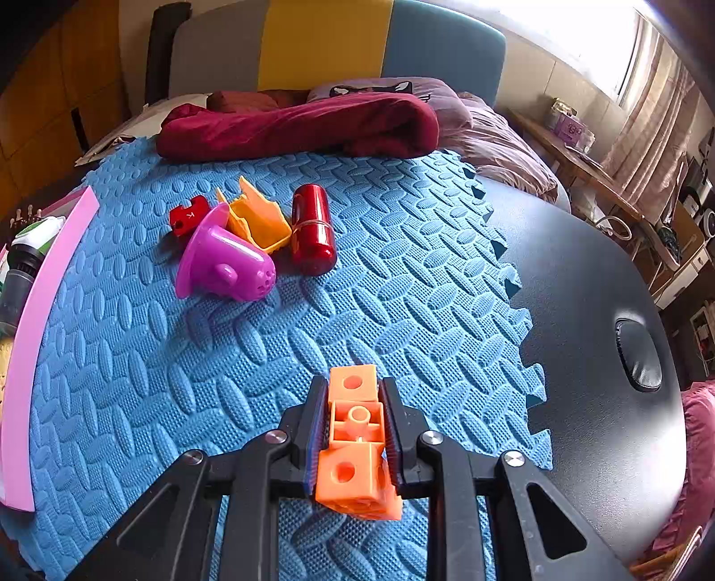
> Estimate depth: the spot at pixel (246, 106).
41.7 centimetres from the camera.
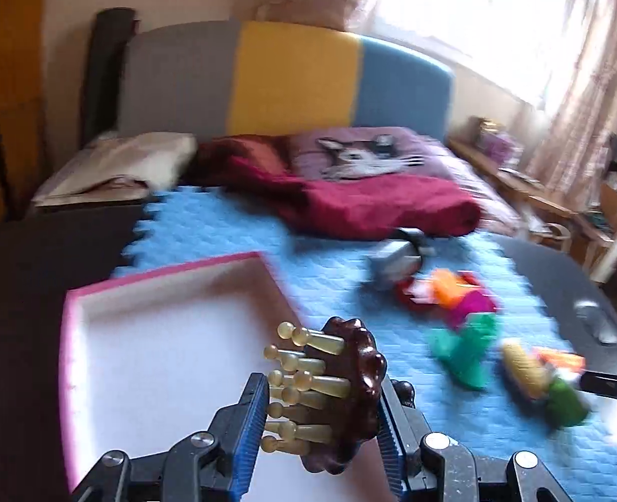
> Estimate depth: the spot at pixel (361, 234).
39.0 centimetres from the camera.
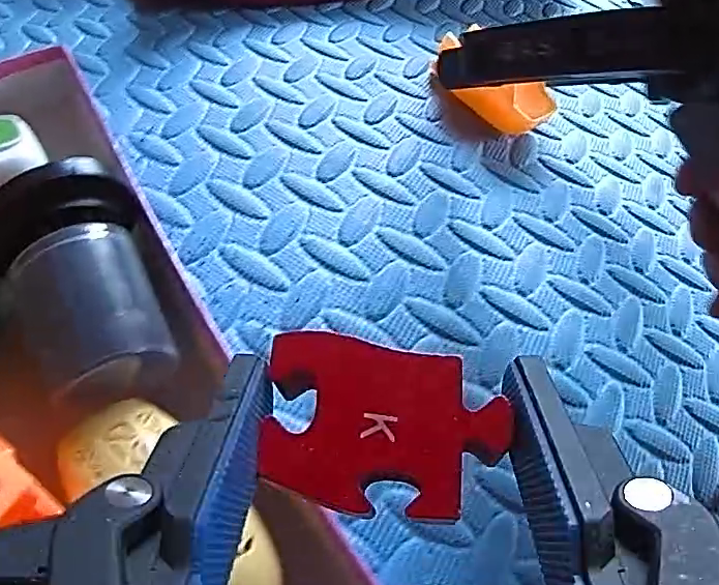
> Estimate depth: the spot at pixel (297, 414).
20.5 centimetres from the camera.
